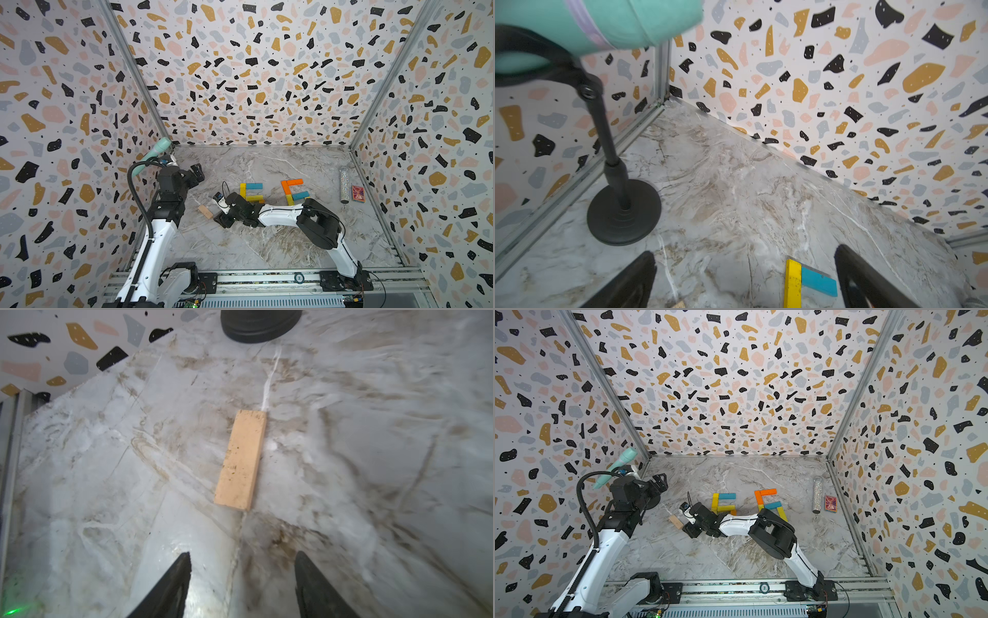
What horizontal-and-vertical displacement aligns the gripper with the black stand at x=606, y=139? left: 138 millimetres; up: 25 millimetres
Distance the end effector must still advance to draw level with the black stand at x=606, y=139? approx. 109 millimetres
